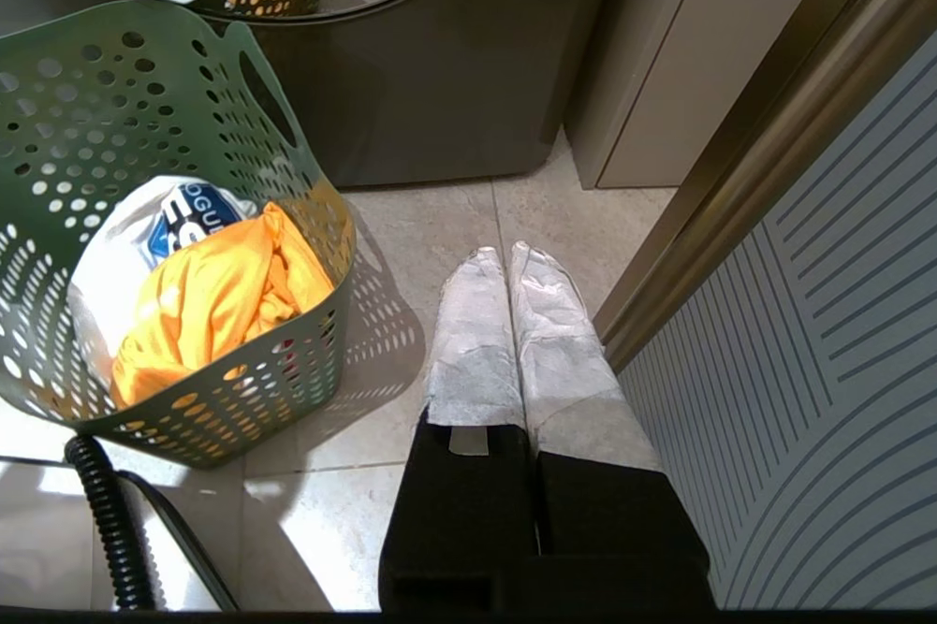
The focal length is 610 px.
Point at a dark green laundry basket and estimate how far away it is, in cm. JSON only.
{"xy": [21, 137], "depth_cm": 58.7}
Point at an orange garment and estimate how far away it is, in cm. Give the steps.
Location: (210, 297)
Endpoints: (116, 350), (308, 244)
Size in the image = sqrt((308 - 116)**2 + (350 - 244)**2) = 219 px
Actual size ~ 21.5 cm
Distance from the camera = focal length * actual size / size in the image = 610 * 21.5 / 219 = 59.9 cm
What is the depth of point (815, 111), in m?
0.194
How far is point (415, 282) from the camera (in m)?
0.798
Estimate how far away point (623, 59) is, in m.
0.710
